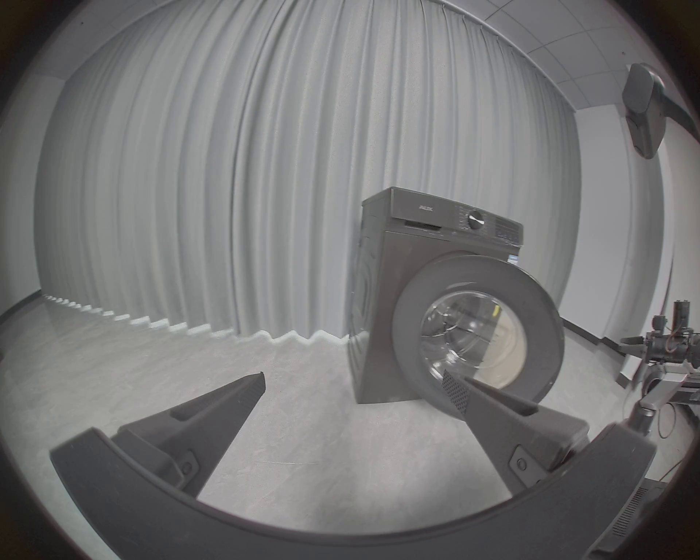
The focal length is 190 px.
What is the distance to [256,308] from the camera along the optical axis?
1.069 meters

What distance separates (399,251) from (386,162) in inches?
25.39

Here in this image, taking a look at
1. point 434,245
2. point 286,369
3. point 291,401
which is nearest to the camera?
point 434,245

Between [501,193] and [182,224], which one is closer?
[182,224]

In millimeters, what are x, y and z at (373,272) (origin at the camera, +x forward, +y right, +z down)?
(597, 78, -23)

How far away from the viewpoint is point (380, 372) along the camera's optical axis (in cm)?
66.4

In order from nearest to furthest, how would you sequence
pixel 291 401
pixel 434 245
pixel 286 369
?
pixel 434 245 → pixel 291 401 → pixel 286 369

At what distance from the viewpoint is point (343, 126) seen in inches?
32.35

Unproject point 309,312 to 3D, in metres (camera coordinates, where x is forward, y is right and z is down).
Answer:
(1.092, -0.233, 0.191)

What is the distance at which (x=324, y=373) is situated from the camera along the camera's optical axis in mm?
888

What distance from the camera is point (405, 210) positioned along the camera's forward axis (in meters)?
0.487

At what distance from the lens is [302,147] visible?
83.0 centimetres

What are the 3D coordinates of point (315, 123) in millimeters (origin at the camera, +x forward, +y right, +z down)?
(773, -166, -782)

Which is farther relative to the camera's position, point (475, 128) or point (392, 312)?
point (475, 128)

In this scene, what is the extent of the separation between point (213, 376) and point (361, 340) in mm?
734

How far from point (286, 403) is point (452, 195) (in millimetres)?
1388

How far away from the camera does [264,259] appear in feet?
3.172

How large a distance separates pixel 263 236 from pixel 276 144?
0.472 metres

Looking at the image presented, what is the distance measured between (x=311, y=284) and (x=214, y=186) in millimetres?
750

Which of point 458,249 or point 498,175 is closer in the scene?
point 458,249

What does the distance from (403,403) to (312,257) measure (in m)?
0.851

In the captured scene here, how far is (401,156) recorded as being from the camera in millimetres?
919

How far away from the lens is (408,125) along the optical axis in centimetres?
86.3
